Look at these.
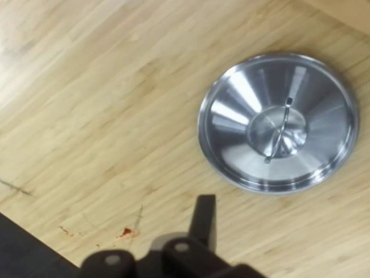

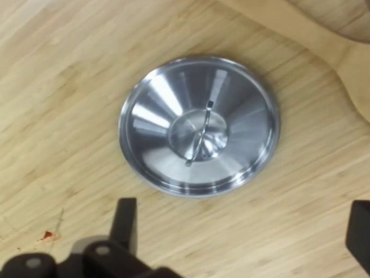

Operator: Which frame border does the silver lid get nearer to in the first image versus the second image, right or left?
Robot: right
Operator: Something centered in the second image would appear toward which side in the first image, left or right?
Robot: right
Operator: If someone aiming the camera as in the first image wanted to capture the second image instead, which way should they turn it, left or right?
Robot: right
